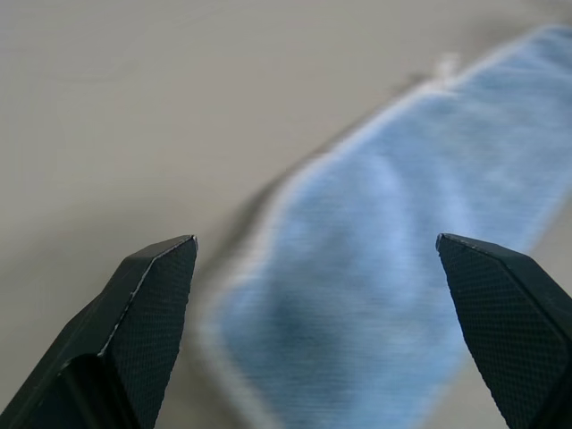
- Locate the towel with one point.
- x=401, y=268
